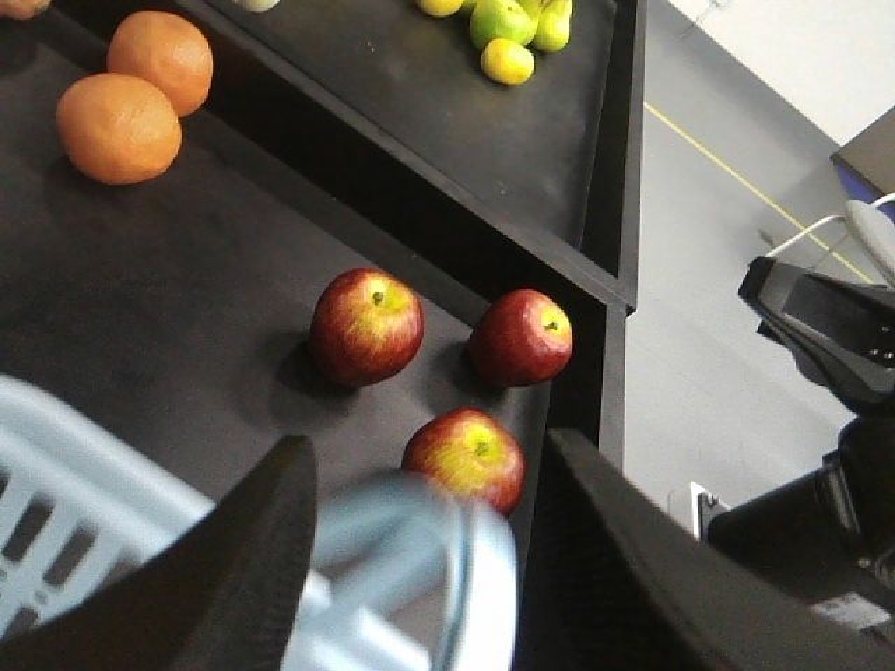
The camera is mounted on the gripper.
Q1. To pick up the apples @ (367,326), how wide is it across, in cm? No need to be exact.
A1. 7 cm

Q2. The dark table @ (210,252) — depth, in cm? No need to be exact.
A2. 51 cm

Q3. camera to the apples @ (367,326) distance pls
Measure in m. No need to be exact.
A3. 0.45 m

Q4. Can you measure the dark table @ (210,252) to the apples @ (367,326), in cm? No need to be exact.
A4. 15 cm

